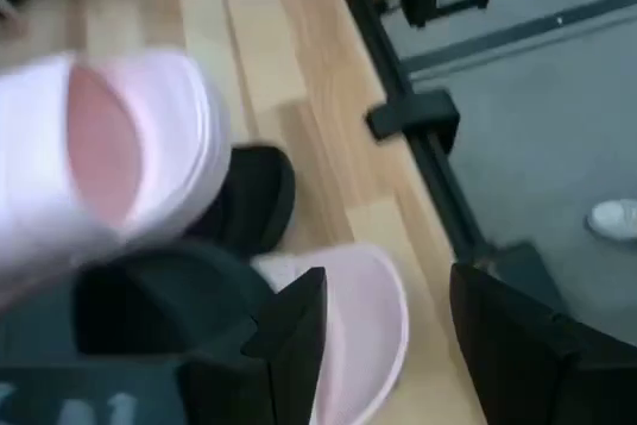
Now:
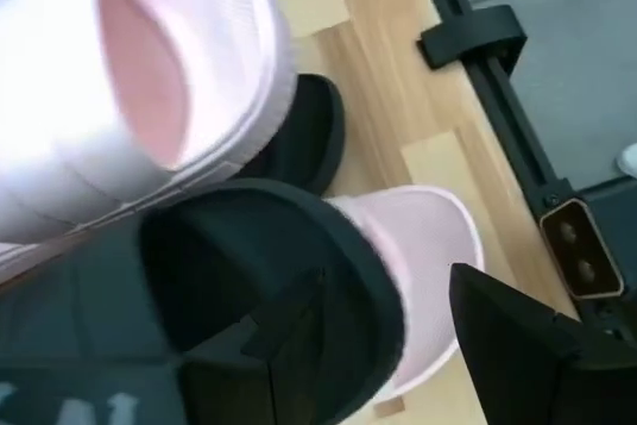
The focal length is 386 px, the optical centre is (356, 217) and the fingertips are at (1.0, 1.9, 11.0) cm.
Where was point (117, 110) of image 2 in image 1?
[67, 180]
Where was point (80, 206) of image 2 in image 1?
[29, 263]
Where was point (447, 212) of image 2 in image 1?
[383, 273]
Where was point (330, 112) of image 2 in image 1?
[279, 174]
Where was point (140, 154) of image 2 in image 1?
[89, 215]
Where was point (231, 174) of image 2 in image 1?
[179, 229]
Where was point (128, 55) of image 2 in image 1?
[89, 130]
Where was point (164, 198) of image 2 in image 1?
[111, 252]
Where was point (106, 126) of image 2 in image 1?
[56, 194]
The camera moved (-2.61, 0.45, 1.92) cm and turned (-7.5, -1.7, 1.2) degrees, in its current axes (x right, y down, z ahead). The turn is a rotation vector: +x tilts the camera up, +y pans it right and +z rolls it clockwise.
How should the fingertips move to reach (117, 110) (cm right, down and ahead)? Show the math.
In image 1: (67, 180)
Lens distortion: small
With the camera's turn undone = (67, 180) rotated by (7.5, 1.7, -1.2) degrees = (78, 135)
Disparity in x = 78 - 117 = -39 px
Pixels from centre = 78 - 356 = -278 px
Depth = (focal length * move right - pixels from centre * move ahead) / disparity = (386 * (-2.61) - (-278) * 1.92) / (-39) = (-1007.46 - (-533.76)) / (-39) = -473.7 / (-39) = 12.1 cm
Right of the camera = (x - centre x) * depth / focal length = (117 - 356) * 12.1 / 386 = -7.5 cm
Down from the camera = (y - centre y) * depth / focal length = (110 - 217) * 12.1 / 386 = -3.4 cm
Offset = (right, down, depth) - fingertips = (-7.5, -3.4, 12.1) - (1.0, 1.9, 11.0) = (-8.5, -5.3, 1.1) cm
Between the fingers? no
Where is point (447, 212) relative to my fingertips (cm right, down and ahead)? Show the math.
In image 1: (383, 273)
Lens distortion: small
With the camera's turn undone = (383, 273) rotated by (7.5, 1.7, -1.2) degrees = (395, 221)
Disparity in x = 395 - 447 = -52 px
Pixels from centre = 395 - 356 = 39 px
Depth = (focal length * move right - pixels from centre * move ahead) / disparity = (386 * (-2.61) - 39 * 1.92) / (-52) = (-1007.46 - 74.88) / (-52) = -1082.34 / (-52) = 20.8 cm
Right of the camera = (x - centre x) * depth / focal length = (447 - 356) * 20.8 / 386 = 4.9 cm
Down from the camera = (y - centre y) * depth / focal length = (212 - 217) * 20.8 / 386 = -0.3 cm
Offset = (right, down, depth) - fingertips = (4.9, -0.3, 20.8) - (1.0, 1.9, 11.0) = (3.9, -2.2, 9.8) cm
Between the fingers? no
